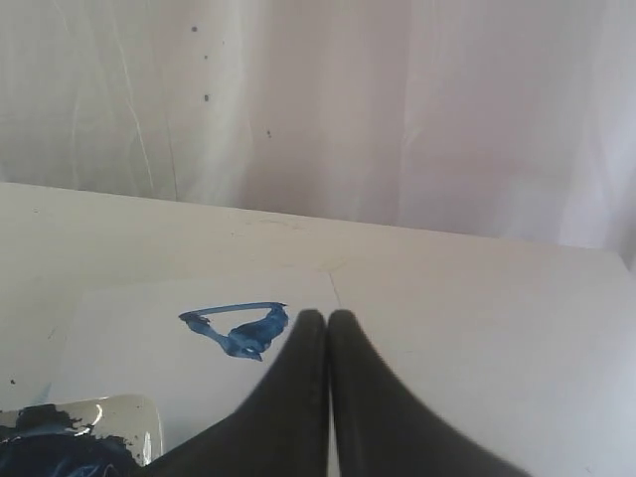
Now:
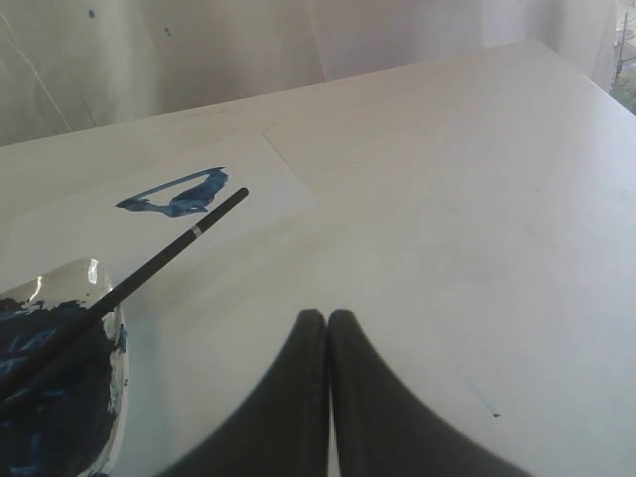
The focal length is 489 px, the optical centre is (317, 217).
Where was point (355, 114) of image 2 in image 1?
[423, 285]
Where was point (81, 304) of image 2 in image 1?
[128, 446]
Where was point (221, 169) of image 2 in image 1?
[283, 307]
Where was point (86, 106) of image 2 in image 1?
[174, 170]
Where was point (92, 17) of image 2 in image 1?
[206, 100]
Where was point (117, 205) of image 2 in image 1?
[180, 316]
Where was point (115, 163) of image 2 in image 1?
[188, 257]
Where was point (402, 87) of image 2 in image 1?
[475, 267]
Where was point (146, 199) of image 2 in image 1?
[208, 319]
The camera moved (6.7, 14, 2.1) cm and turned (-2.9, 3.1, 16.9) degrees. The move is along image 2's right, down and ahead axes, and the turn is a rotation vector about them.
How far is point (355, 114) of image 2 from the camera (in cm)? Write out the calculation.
Match in image 1: (423, 285)
Lens distortion: small
Without the rotation = (423, 285) rotated by (2.9, -3.1, -16.9) degrees = (407, 230)
Parallax in y = 230 - 114 = 116 px
Pixels from centre = 230 - 217 = 13 px
Depth = (focal length * move down - pixels from centre * move ahead) / parallax = (489 * 14 - 13 * 2.1) / 116 = (6846 - 27.3) / 116 = 6818.7 / 116 = 58.8 cm
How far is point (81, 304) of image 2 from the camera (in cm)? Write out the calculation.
Match in image 1: (128, 446)
Lens distortion: small
Without the rotation = (128, 446) rotated by (2.9, -3.1, -16.9) degrees = (174, 469)
Parallax in y = 469 - 304 = 165 px
Pixels from centre = 469 - 217 = 252 px
Depth = (focal length * move down - pixels from centre * move ahead) / parallax = (489 * 14 - 252 * 2.1) / 165 = (6846 - 529.2) / 165 = 6316.8 / 165 = 38.3 cm
